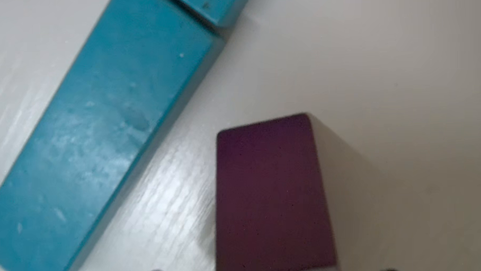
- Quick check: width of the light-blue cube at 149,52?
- 3.0 cm
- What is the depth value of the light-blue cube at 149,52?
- 9.9 cm
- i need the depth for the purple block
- 8.4 cm
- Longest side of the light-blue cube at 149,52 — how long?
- 8.9 cm
